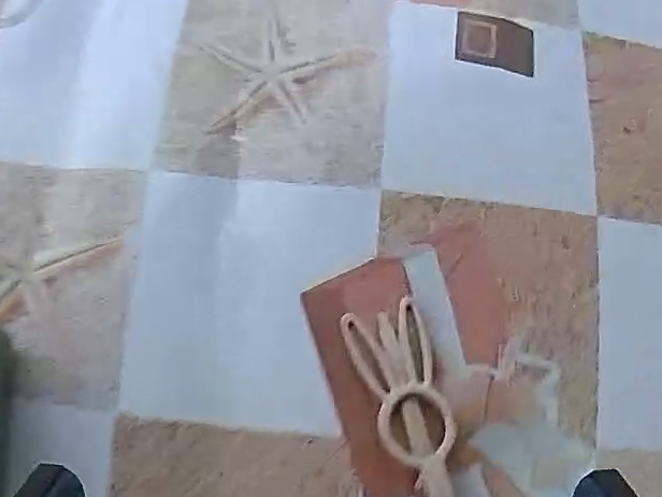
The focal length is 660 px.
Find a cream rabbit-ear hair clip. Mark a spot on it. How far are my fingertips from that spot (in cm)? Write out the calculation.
Where the fingertips would meet: at (322, 463), depth ≈ 13.1 cm
Cream rabbit-ear hair clip: at (398, 369), depth ≈ 16.8 cm
Forward = object depth - fingertip depth = 16.8 - 13.1 = 3.7 cm
Right of the fingertips ≈ 1.9 cm
Down from the fingertips ≈ -1.5 cm
Distance = sqrt(forward^2 + right^2 + down^2) = sqrt(3.7^2 + 1.9^2 + (-1.5)^2) = 4.4 cm
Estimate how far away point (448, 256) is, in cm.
17.6
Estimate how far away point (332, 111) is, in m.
0.184
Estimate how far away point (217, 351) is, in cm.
16.8
